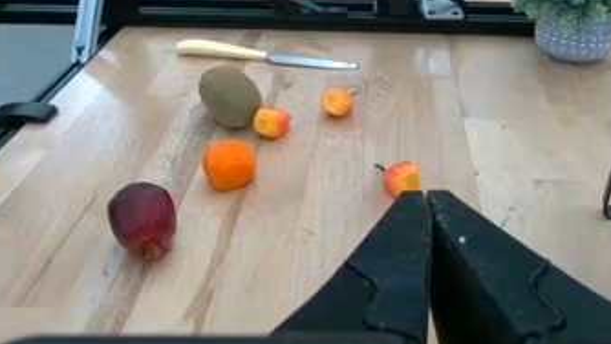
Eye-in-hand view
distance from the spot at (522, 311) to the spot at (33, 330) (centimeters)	38
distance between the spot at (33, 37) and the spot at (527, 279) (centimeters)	327
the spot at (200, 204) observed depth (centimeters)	48
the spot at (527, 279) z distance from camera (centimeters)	7
